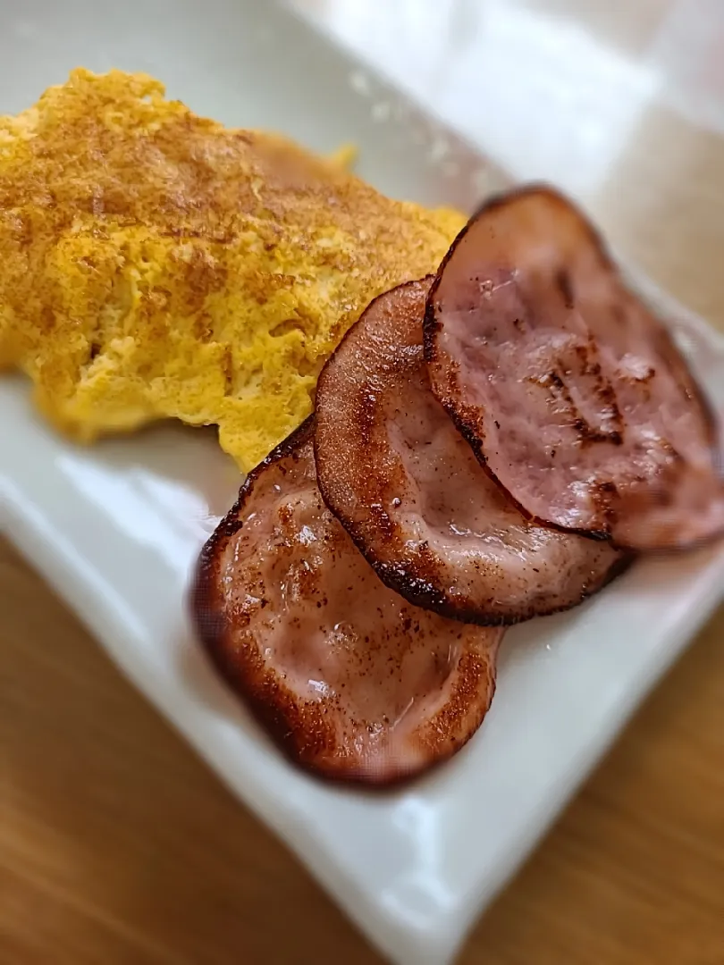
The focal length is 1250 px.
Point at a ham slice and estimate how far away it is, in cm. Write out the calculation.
Pixel: (334, 635)
Edge pixels: (230, 514), (438, 759)
Size in pixels = sqrt((438 - 230)^2 + (759 - 514)^2) = 321 px
Physical size ≈ 6.7 cm
Distance from the camera = focal length * physical size / size in pixels = 1250 * 6.7 / 321 = 26.1 cm
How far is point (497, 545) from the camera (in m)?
0.263
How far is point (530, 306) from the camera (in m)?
0.284
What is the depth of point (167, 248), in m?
0.280
